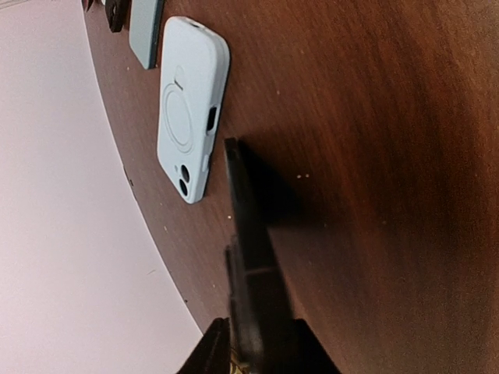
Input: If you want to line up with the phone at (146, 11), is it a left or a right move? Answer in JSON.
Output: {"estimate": "left"}
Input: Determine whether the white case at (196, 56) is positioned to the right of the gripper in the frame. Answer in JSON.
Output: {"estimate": false}
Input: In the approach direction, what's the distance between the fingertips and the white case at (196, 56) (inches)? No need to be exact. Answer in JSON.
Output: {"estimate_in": 4}
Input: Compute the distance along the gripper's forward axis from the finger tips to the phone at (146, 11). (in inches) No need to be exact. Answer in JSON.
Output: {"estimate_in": 7}
